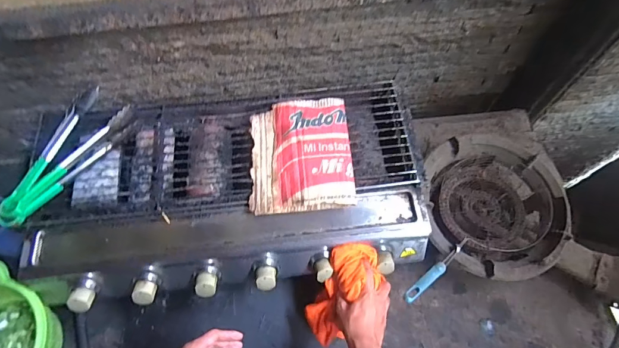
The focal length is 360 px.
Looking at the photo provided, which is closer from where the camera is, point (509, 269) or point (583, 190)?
point (509, 269)

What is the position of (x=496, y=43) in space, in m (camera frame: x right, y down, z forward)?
(0.480, -0.336, 0.919)

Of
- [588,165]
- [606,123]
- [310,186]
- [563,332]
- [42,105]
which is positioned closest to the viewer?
[310,186]

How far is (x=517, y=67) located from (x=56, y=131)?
3.797ft

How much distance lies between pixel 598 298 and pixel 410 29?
2.370 ft

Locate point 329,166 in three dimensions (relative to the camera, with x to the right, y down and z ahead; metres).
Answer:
(0.039, -0.014, 0.693)

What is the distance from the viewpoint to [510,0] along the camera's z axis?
80.9 cm

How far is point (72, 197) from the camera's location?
28.79 inches

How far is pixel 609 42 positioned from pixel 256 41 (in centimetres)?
77.5

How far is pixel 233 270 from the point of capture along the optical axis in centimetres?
70.8

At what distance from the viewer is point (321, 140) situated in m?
0.719

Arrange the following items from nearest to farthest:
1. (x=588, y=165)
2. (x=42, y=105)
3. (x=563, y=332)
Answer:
(x=563, y=332), (x=42, y=105), (x=588, y=165)

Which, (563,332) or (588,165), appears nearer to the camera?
(563,332)

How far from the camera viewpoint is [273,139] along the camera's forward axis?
2.429ft

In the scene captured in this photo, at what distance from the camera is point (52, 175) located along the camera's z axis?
26.56 inches

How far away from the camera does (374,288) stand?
2.121 ft

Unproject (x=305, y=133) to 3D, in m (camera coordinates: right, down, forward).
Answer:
(-0.009, -0.082, 0.731)

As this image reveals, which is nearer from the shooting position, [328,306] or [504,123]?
[328,306]

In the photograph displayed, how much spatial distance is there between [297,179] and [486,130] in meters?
0.616

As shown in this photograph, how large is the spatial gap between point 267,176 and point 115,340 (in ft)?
1.582

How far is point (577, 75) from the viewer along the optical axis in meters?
0.875

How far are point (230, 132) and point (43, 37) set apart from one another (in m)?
0.405

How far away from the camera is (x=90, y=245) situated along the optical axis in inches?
28.22
